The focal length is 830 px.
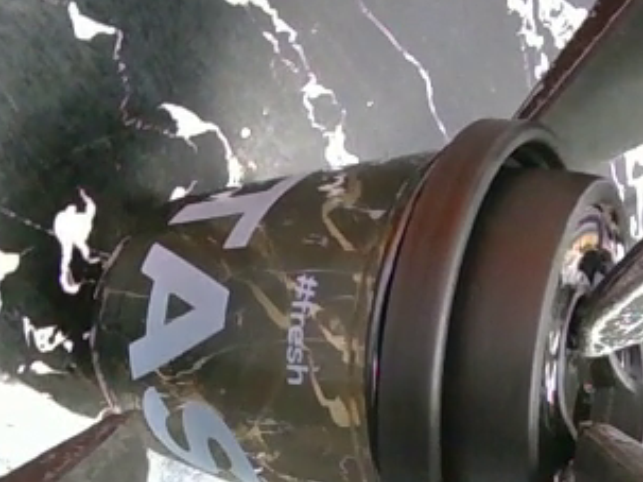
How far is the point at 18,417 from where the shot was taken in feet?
0.64

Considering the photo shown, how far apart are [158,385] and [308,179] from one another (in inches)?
2.03

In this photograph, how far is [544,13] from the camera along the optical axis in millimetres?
329

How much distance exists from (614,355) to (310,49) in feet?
0.43

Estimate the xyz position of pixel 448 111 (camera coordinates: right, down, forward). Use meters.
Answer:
(0.045, -0.045, 0.294)

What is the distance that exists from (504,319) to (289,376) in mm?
37

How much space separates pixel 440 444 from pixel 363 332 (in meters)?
0.02

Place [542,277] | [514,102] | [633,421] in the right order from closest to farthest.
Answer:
[542,277] → [633,421] → [514,102]

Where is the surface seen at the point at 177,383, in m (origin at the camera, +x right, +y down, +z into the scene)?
(-0.028, 0.028, 0.162)

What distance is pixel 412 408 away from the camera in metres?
0.12

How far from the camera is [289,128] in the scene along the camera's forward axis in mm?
245

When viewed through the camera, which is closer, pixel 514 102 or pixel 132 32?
pixel 132 32

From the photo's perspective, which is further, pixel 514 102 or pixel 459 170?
pixel 514 102

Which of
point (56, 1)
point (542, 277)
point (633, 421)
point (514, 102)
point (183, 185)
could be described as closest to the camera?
point (542, 277)

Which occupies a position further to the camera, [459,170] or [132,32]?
[132,32]

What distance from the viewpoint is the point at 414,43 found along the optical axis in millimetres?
279

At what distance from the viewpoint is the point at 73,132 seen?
201mm

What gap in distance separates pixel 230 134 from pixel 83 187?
0.149 ft

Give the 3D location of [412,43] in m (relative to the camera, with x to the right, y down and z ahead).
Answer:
(0.030, -0.064, 0.278)

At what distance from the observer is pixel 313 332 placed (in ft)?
0.44

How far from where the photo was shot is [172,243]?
0.581ft

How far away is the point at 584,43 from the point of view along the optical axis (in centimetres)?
16.1

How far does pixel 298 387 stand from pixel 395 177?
4.0 centimetres
